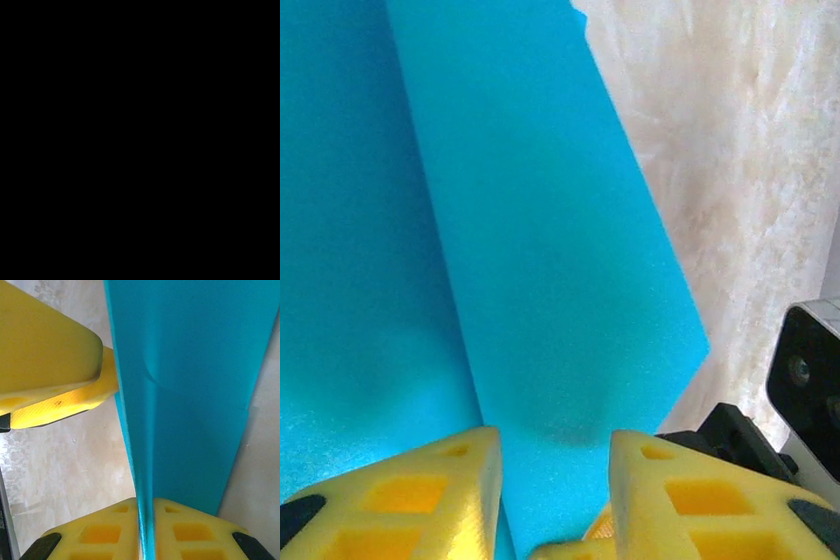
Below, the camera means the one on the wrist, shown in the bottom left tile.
If I'm looking through this camera, how far away is the folded paper at <193, 367>? No need to be exact. Answer: ~9 centimeters.
Is pixel <220, 400> less than 20 centimeters away from where the picture was taken? True or false? Answer: True.
Range to pixel <98, 412>? No need to be exact. Answer: ~17 centimeters.
Tell me the distance from the viewpoint to pixel <236, 452>. No need to be exact. Answer: ~8 centimeters.
What depth does the camera see pixel <238, 290> at? No need to be exact. Answer: ~8 centimeters.
Estimate how far from the lens pixel <181, 296> is. No need to be exact. Answer: ~8 centimeters.
